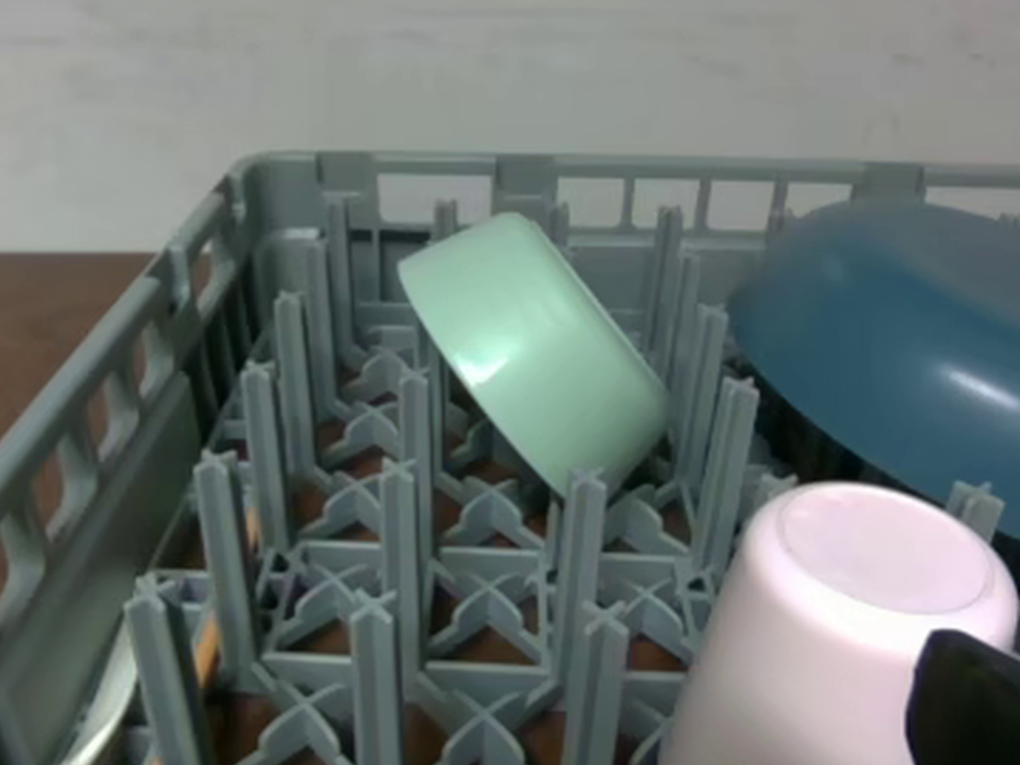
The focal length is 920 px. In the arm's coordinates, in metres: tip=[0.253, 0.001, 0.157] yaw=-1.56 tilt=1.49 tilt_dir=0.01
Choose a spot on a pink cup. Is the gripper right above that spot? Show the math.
Pink cup: at (834, 667)
Going straight down, the gripper lands: below the image
Gap right in the image ≈ 0.080 m
Gap up in the image ≈ 0.072 m
Image right, in the arm's axes = (cos(yaw), sin(yaw)) = (cos(-1.56), sin(-1.56)) = (0.011, -1.000)
Image up, in the arm's axes = (-sin(yaw), cos(yaw)) = (1.000, 0.011)
Move = gap right × image right + gap up × image up = 0.080 × (0.011, -1.000) + 0.072 × (1.000, 0.011) = (0.073, -0.079) m
Goal = tip + move = (0.253, 0.001) + (0.073, -0.079) = (0.326, -0.078) m
Distance to move = √(0.073² + (-0.079)²) = 0.108 m
Lined up (within 0.02 m)? 0.108 ≥ 0.02, so no
